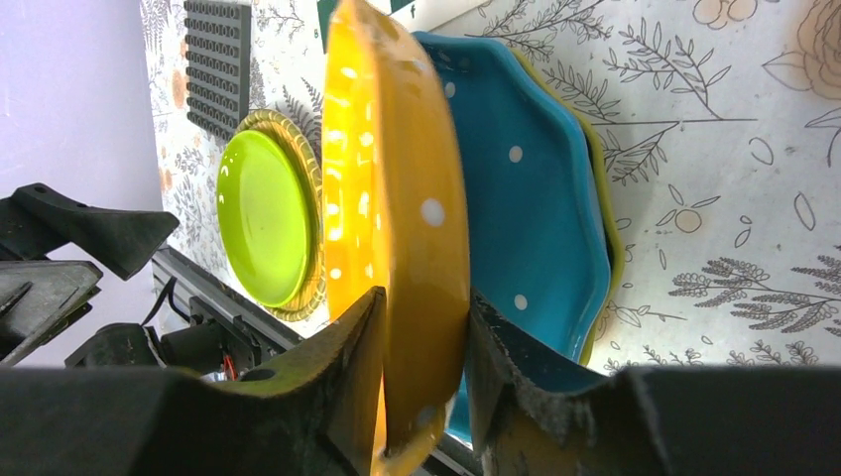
Prompt: For the blue plate at <539, 247>, the stationary target, which direction must the orange white-dotted scalloped plate at <395, 202> be moved horizontally in the image?
Response: Right.

Prompt: Does the gripper move toward the lime-green plate at <261, 202> when it travels right? (Y/N)
Response: N.

Prompt: i'm wondering: would 10 cm forward leave the fingertips short of the lime-green plate at <261, 202>? (Y/N)
Response: Y.

